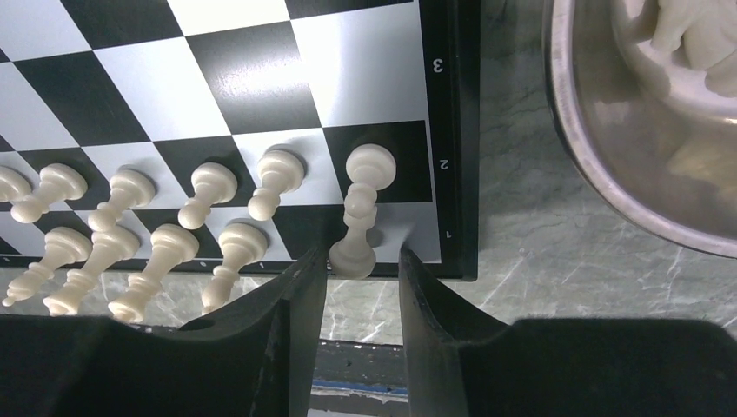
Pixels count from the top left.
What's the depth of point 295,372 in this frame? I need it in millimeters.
93 mm.
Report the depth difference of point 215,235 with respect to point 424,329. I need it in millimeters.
92 mm.
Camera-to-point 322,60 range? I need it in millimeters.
102 mm.
